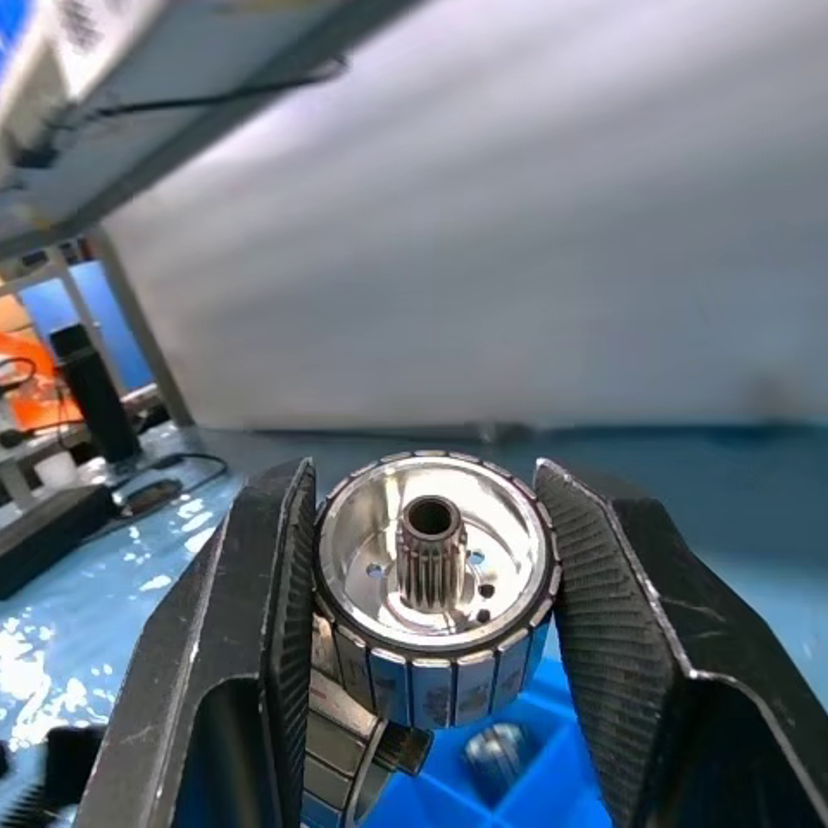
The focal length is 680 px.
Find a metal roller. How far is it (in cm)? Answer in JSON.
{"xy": [435, 552], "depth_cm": 8.1}
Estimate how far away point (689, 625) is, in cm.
6.3
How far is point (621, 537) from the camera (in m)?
0.072
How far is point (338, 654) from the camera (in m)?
0.088
